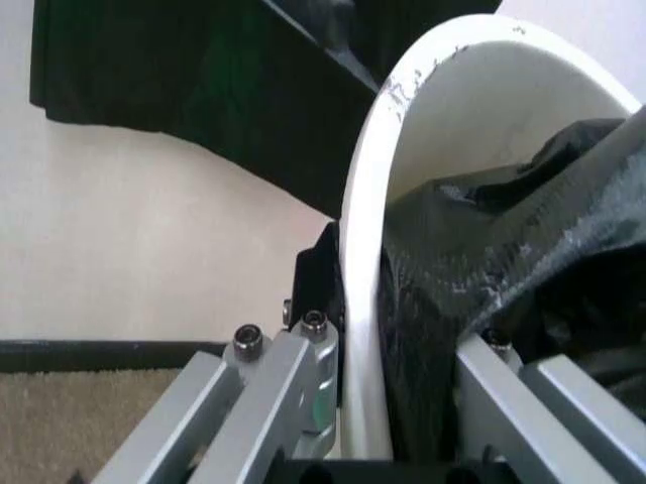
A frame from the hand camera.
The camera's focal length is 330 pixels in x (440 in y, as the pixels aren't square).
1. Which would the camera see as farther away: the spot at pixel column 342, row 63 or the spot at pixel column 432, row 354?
The spot at pixel column 342, row 63.
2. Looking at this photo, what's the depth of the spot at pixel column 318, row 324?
Around 0.088 m.
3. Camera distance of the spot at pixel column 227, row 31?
Around 0.253 m.
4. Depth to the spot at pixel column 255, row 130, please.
Around 0.310 m.
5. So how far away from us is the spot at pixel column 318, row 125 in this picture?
Around 0.316 m.
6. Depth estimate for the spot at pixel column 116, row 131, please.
Around 0.299 m.
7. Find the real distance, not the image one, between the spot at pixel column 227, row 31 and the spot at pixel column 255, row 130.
Around 0.072 m.
